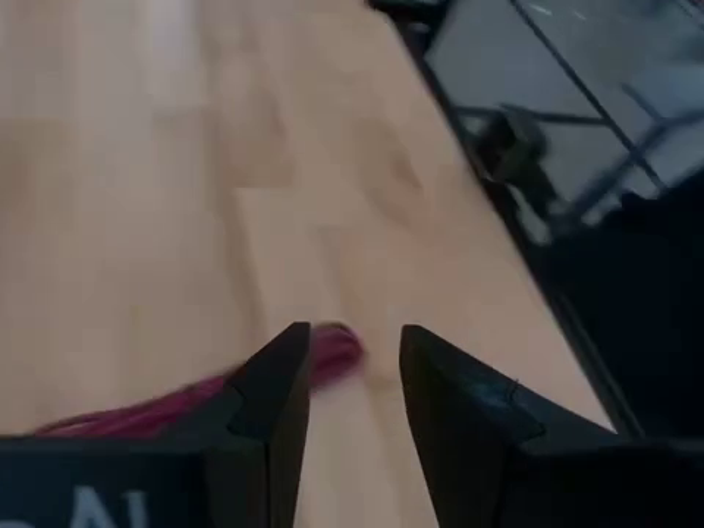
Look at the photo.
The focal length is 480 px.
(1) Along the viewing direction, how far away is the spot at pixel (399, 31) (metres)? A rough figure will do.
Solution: The camera is 0.50 metres from the spot at pixel (399, 31).
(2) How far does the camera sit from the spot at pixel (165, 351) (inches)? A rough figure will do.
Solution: It's about 9 inches away.
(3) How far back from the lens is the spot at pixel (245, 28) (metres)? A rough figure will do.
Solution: Roughly 0.42 metres.
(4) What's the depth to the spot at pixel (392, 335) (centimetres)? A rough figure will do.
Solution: Close to 28 centimetres.
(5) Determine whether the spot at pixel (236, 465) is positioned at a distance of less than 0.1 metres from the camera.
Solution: yes
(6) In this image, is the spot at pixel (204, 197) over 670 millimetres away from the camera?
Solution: no
